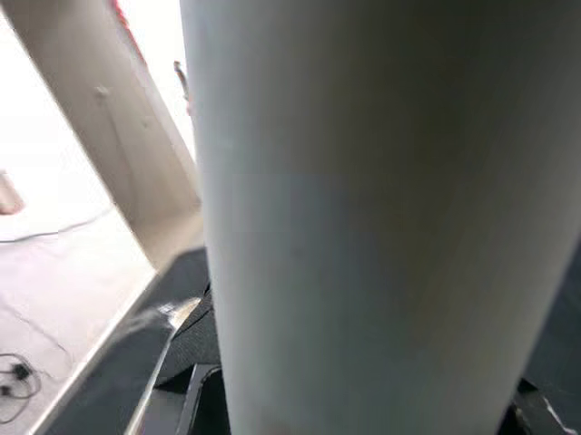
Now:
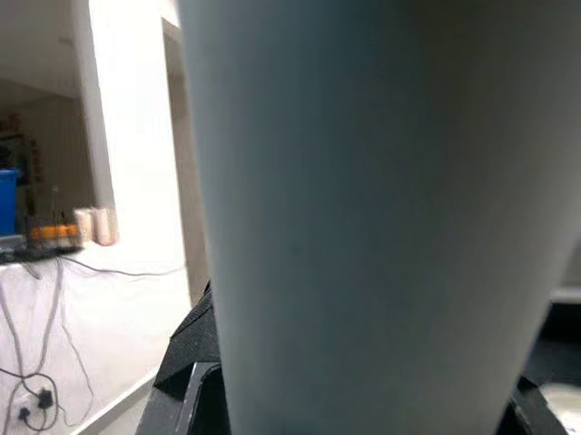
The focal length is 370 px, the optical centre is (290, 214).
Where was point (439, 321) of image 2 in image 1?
out of view
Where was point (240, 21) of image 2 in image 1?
out of view
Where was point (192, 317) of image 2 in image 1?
on the gripper
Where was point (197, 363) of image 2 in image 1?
on the gripper
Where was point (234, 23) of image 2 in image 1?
out of view
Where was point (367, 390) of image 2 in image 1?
out of view
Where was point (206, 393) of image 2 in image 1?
on the gripper
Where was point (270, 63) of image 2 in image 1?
out of view
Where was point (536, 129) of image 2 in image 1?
out of view
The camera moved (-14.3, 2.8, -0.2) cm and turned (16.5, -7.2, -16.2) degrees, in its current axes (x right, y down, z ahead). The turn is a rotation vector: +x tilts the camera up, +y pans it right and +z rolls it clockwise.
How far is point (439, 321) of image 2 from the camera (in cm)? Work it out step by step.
Match in image 1: out of view, so can't triangulate
Depth ≈ 5.0 cm
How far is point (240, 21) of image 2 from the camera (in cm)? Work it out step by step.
Match in image 1: out of view, so can't triangulate
Depth ≈ 4.2 cm
